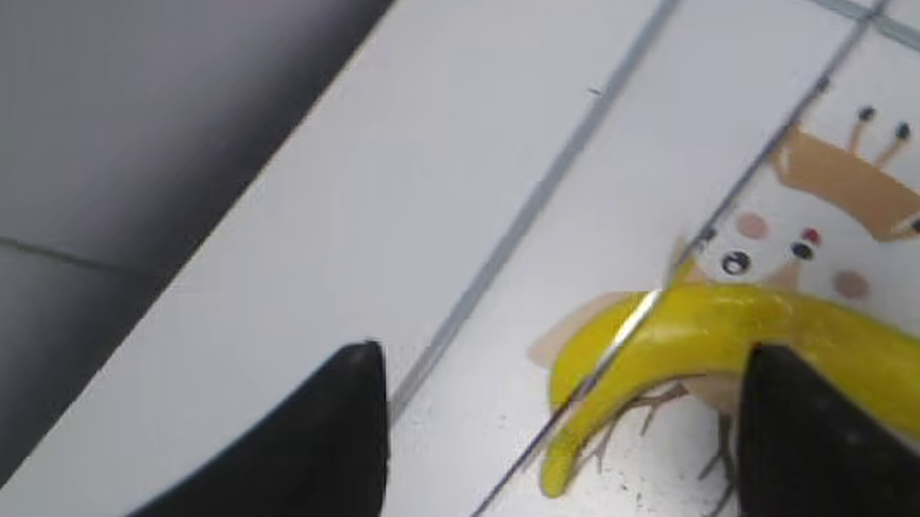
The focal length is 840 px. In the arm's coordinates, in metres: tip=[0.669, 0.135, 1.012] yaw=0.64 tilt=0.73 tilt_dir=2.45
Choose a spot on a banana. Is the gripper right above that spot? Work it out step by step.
Banana: pixel (917, 388)
Spot straight below the gripper: (673, 462)
Offset right in the picture: about 0.087 m
Offset up in the picture: about 0.024 m
Picture right, in the arm's axes = (cos(yaw), sin(yaw)) = (cos(0.64), sin(0.64)) = (0.802, 0.597)
Picture up, in the arm's axes = (-sin(yaw), cos(yaw)) = (-0.597, 0.802)
Move = offset right * picture right + offset up * picture up = 0.087 * (0.802, 0.597) + 0.024 * (-0.597, 0.802) = (0.055, 0.071) m
Goal = tip + move = (0.669, 0.135) + (0.055, 0.071) = (0.724, 0.206) m
Length of the move = sqrt(0.055^2 + 0.071^2) = 0.090 m
Lined up (within 0.02 m)? 0.090 >= 0.02, so no
